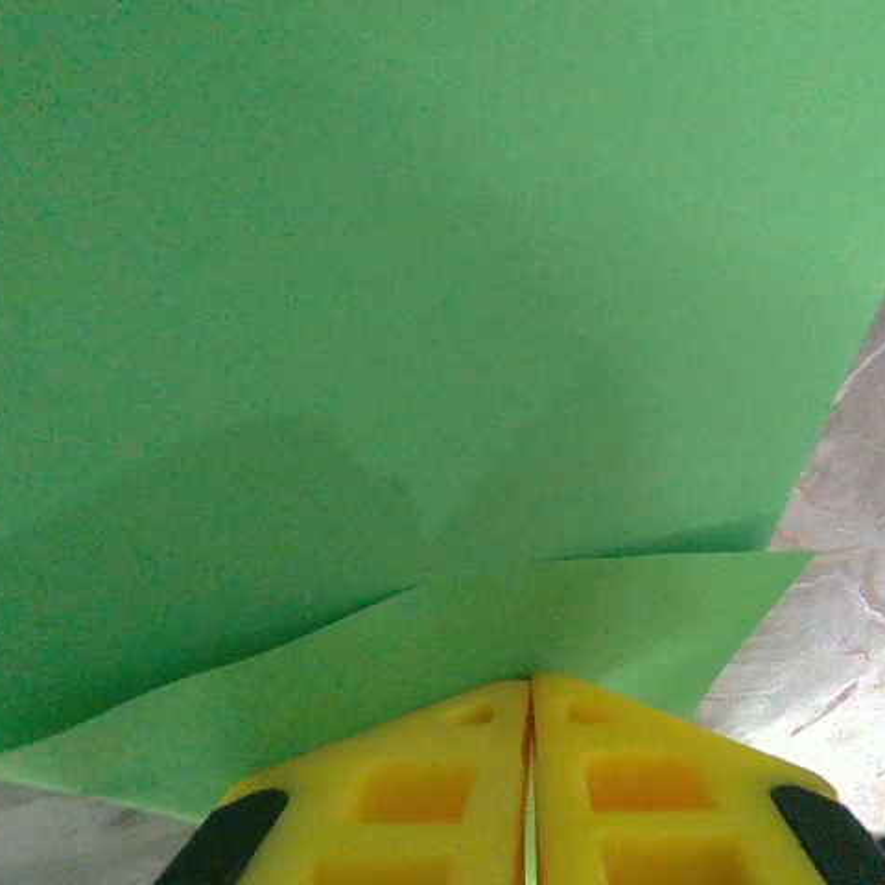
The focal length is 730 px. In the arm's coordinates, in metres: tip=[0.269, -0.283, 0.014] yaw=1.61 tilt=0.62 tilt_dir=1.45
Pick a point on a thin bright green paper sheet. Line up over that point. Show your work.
Thin bright green paper sheet: pixel (642, 625)
Spot straight below the gripper: (519, 709)
Offset right in the image ≈ 0.019 m
Offset up in the image ≈ 0.005 m
Image right, in the arm's axes = (cos(yaw), sin(yaw)) = (cos(1.61), sin(1.61)) = (-0.039, 0.999)
Image up, in the arm's axes = (-sin(yaw), cos(yaw)) = (-0.999, -0.039)
Move = offset right × image right + offset up × image up = 0.019 × (-0.039, 0.999) + 0.005 × (-0.999, -0.039) = (-0.006, 0.019) m
Goal = tip + move = (0.269, -0.283) + (-0.006, 0.019) = (0.263, -0.264) m
Distance to move = √((-0.006)² + 0.019²) = 0.01992 m
Lined up to begin with (within 0.02 m)? 0.01992 < 0.02, so yes
